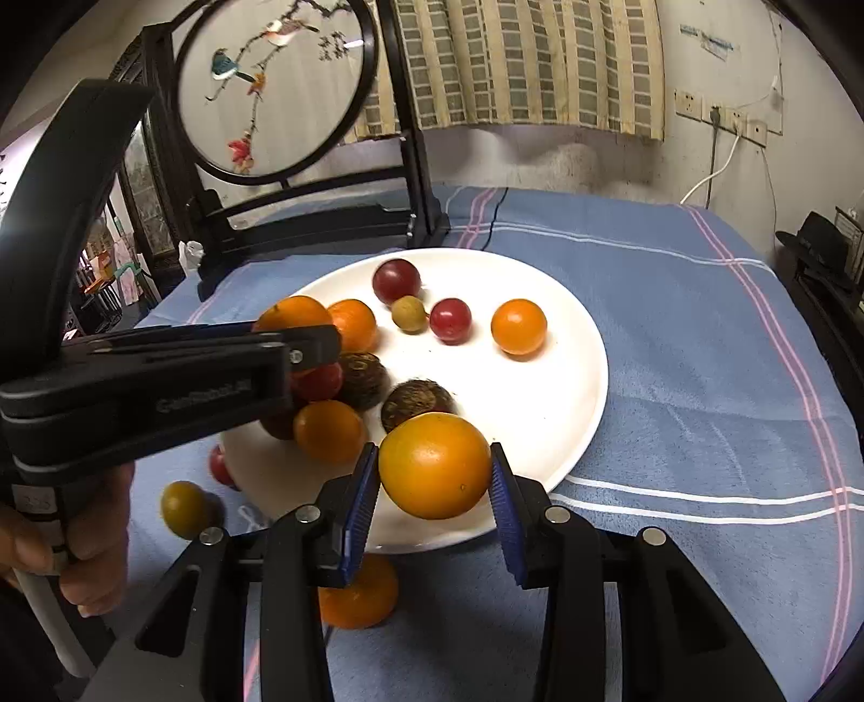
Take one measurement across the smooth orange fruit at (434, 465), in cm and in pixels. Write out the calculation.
True size ≈ 3.6 cm
Edge pixels: (431, 412), (438, 518)
Apparent size = sqrt((438 - 431)^2 + (518 - 412)^2) = 106 px
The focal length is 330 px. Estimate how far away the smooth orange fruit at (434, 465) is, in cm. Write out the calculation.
Distance from the camera = focal length * true size / apparent size = 330 * 3.6 / 106 = 11.2 cm
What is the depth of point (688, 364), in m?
0.20
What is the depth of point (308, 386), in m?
0.17
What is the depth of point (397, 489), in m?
0.10
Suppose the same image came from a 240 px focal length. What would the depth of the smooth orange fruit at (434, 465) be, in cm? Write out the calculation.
Distance from the camera = focal length * true size / apparent size = 240 * 3.6 / 106 = 8.2 cm
